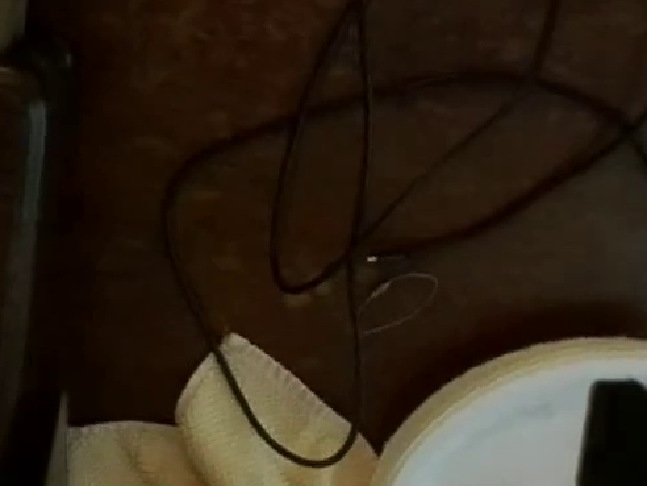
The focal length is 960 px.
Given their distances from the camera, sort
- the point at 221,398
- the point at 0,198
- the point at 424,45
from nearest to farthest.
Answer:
the point at 0,198 < the point at 424,45 < the point at 221,398

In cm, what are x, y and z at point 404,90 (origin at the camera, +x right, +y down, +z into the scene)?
(4.1, -8.2, 54.4)

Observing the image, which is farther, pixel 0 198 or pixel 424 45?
pixel 424 45

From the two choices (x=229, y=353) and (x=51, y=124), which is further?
(x=229, y=353)

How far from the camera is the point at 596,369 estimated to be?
586 millimetres

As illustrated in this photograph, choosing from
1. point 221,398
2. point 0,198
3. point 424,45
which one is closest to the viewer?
point 0,198

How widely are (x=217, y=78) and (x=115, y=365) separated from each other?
194mm

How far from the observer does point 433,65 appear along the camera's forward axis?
0.539 meters

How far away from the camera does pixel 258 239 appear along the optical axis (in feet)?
1.873

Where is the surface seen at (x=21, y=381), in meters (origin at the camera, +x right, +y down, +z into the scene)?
(-0.151, 0.069, 0.467)

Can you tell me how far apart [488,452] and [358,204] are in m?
0.181

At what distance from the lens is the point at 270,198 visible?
0.561m

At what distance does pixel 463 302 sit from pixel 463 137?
0.331 ft

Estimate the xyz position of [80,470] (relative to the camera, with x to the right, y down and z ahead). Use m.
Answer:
(-0.159, 0.150, 0.614)

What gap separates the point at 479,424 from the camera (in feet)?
1.968

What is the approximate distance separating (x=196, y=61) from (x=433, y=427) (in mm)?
257

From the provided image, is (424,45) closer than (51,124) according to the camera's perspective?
No

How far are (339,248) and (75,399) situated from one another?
19.7 centimetres

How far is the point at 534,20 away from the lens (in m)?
0.536

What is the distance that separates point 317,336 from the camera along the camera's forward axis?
0.596 meters

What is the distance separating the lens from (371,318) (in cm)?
59.5

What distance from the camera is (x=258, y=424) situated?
0.591m

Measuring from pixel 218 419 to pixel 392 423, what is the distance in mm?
112
